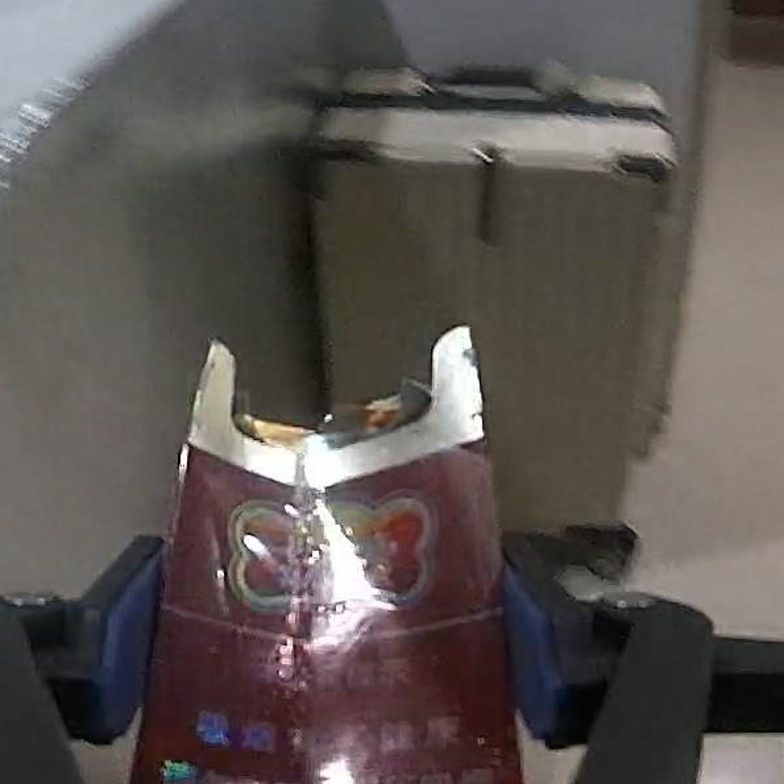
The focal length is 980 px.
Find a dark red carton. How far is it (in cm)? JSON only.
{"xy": [331, 614], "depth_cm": 12.3}
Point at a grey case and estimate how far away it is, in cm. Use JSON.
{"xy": [498, 189], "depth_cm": 88.5}
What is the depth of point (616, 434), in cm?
101.2
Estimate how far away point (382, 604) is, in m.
0.123
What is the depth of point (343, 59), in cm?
107.2
